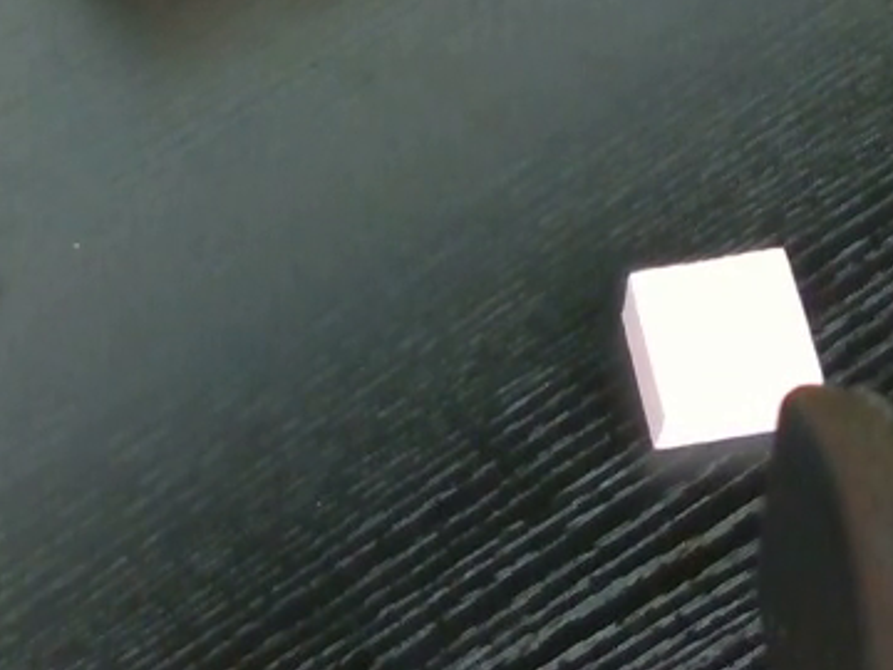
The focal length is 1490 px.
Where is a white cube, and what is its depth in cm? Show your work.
Pixel: (720, 348)
Edge pixels: (705, 259), (740, 447)
Apparent size = sqrt((740 - 705)^2 + (447 - 259)^2) = 191 px
True size: about 4.8 cm
Distance from the camera = focal length * true size / apparent size = 1490 * 4.8 / 191 = 37.4 cm
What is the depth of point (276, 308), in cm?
39.5
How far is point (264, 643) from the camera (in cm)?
35.9
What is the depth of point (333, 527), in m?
0.37
